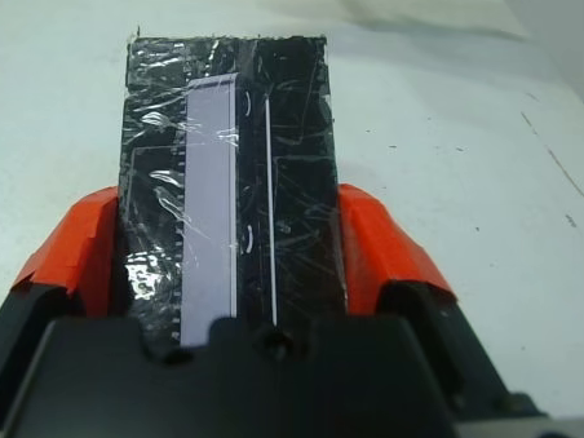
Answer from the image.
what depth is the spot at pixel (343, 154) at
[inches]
About 7.1 inches.
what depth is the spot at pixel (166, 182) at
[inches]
About 4.2 inches.
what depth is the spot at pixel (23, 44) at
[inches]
About 6.6 inches.
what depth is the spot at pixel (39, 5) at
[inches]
About 7.4 inches.
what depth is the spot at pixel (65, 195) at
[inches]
About 5.0 inches.
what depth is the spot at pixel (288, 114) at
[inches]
About 4.7 inches.
